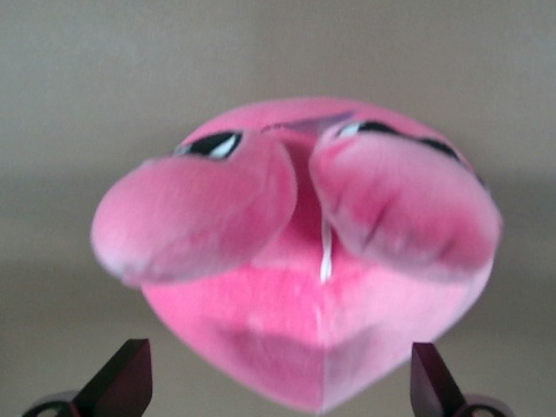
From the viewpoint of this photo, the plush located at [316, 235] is 15.0 cm away.
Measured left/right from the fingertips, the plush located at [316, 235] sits 1.1 cm to the right.
